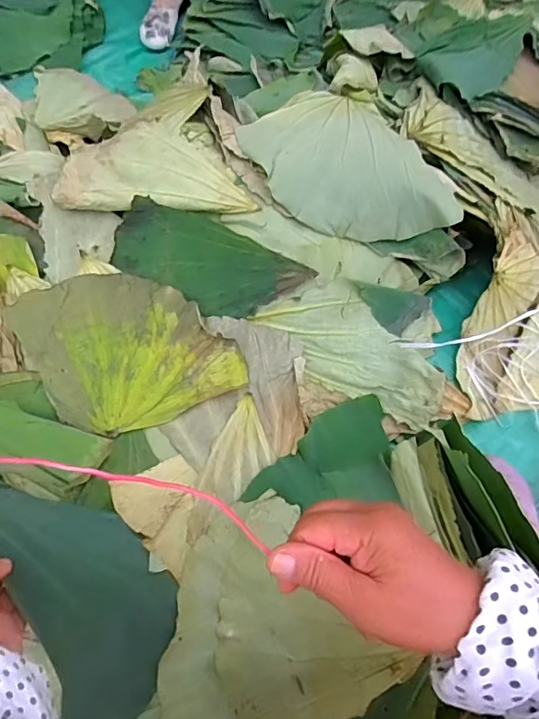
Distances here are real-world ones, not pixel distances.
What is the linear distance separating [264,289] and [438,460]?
0.39 m

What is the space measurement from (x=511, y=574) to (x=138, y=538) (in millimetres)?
472

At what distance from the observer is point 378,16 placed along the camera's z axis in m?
1.42

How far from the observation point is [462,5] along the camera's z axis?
4.616 feet

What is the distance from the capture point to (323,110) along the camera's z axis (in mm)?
874

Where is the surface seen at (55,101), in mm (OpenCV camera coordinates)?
(-502, -607, 1151)

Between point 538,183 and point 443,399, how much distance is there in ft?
2.21

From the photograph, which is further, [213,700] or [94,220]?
[94,220]

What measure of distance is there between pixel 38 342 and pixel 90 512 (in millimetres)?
294

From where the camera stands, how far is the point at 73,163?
0.81 metres

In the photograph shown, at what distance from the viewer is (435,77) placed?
109.4cm

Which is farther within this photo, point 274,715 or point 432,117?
point 432,117

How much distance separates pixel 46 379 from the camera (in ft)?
2.48

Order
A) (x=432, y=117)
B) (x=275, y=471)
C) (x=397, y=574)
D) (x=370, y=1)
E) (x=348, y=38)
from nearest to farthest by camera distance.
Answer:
(x=397, y=574) < (x=275, y=471) < (x=432, y=117) < (x=348, y=38) < (x=370, y=1)

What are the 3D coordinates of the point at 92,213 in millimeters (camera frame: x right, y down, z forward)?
(-286, -235, 790)

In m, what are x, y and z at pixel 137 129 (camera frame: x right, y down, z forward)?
(-0.222, -0.386, 0.822)

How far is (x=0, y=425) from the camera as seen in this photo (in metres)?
0.69

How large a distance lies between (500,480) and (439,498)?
103mm

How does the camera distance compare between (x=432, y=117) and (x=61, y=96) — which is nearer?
(x=432, y=117)

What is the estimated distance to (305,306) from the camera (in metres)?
0.84

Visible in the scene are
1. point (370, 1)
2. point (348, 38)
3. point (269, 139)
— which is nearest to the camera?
point (269, 139)

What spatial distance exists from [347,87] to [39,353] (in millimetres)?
784

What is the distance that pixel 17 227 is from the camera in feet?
2.53
